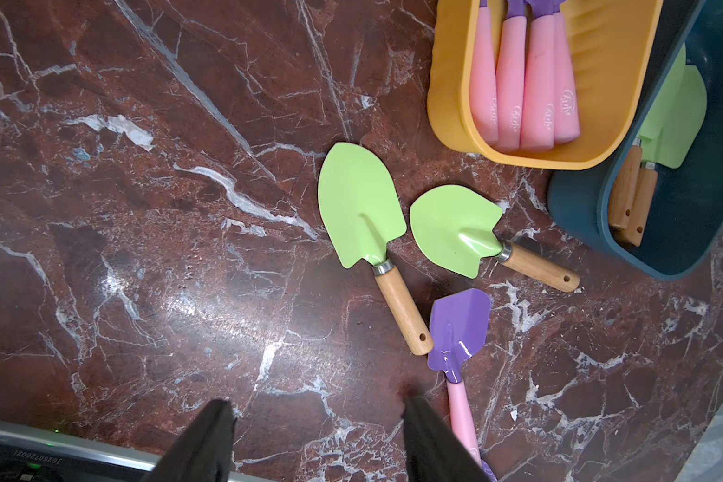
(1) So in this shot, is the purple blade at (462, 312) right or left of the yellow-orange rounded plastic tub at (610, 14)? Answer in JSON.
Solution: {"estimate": "left"}
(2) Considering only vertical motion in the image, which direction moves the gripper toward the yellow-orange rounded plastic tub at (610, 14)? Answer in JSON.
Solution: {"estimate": "up"}
